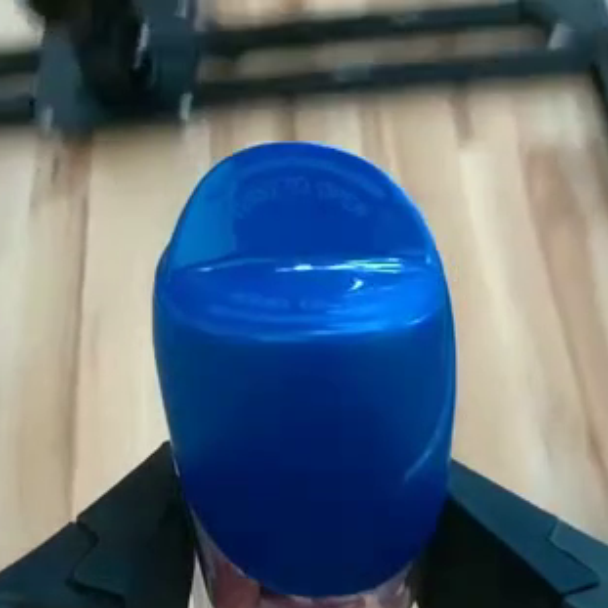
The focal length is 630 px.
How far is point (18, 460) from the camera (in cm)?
40.7
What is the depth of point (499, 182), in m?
0.455
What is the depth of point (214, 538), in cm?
7.9
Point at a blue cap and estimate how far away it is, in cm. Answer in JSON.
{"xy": [307, 345], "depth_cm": 6.7}
